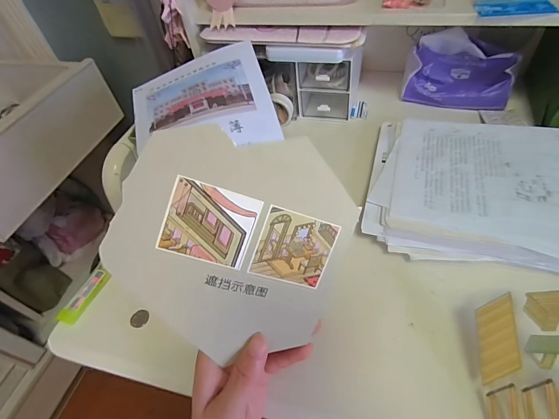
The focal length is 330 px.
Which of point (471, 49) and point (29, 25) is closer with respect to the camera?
point (471, 49)

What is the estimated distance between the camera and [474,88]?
1.559 feet

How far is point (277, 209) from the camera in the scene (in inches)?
8.59

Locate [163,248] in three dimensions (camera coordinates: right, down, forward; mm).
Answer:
(-72, 25, 212)

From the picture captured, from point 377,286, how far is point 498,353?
114 mm

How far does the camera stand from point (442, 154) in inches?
16.26

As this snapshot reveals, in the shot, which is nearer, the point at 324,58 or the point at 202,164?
the point at 202,164

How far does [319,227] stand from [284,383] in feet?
0.501

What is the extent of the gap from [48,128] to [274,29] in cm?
50.5

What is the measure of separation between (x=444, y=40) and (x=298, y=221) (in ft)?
1.469

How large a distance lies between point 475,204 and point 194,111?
338 millimetres

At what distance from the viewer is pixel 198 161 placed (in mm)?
202

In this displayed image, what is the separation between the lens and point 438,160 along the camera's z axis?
1.331 feet

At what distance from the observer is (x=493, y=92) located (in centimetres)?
46.3

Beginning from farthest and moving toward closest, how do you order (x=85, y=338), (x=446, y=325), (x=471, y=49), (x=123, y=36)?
(x=123, y=36), (x=471, y=49), (x=85, y=338), (x=446, y=325)

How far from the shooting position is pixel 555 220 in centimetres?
33.0

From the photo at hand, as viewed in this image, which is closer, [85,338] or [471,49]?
[85,338]

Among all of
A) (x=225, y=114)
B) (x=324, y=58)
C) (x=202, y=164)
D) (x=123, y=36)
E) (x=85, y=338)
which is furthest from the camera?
(x=123, y=36)

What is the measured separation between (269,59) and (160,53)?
0.185 m

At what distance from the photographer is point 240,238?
0.218 metres

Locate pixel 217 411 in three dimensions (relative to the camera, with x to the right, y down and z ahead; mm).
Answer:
(-41, 136, 225)

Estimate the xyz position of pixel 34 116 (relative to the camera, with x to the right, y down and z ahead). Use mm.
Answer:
(-460, -176, 647)

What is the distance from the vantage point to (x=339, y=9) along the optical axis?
0.427 metres
